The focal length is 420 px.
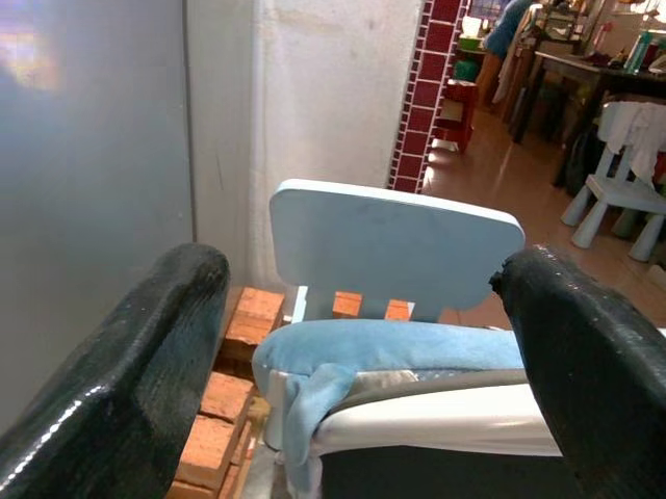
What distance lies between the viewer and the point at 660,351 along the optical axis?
6.2cm

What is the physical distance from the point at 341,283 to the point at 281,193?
0.580 ft

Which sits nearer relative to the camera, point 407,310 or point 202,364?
point 202,364

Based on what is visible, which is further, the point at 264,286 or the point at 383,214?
the point at 264,286

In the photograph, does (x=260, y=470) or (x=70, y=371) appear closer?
(x=70, y=371)

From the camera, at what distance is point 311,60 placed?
33.00 inches

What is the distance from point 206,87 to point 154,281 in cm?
62.2

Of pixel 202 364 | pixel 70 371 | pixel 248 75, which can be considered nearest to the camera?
pixel 70 371

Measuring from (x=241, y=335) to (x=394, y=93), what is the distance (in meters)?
0.59

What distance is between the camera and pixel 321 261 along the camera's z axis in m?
0.64

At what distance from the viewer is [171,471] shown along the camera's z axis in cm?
7.4

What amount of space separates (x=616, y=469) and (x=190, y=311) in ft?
0.24

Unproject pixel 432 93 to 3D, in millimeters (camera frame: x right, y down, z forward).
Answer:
(192, -298, 819)

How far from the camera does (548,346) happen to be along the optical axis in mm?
80

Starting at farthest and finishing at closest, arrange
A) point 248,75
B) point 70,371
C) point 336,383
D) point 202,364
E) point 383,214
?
point 248,75 > point 383,214 > point 336,383 > point 202,364 > point 70,371

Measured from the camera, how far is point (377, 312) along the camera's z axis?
2.300ft

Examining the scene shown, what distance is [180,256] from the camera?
8.7 centimetres

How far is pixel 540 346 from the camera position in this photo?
8.4 cm

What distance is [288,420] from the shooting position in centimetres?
30.1

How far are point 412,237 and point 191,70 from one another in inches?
15.03

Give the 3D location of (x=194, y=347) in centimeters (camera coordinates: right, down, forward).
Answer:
(-2.6, 1.9, 7.8)

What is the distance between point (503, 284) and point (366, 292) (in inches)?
22.70

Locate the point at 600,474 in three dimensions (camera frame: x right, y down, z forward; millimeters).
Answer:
(44, 38, 69)
